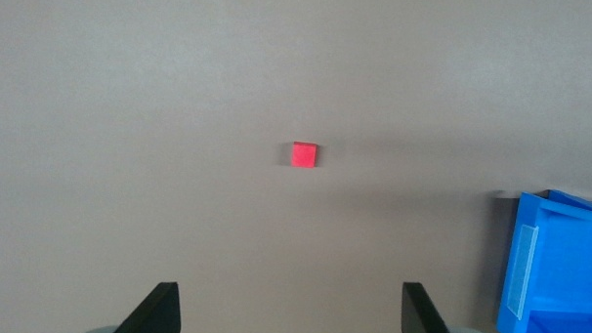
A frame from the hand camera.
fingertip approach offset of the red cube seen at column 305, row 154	43 cm.
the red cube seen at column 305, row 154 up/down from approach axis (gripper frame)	4 cm up.
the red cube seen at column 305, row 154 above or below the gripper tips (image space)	Above.
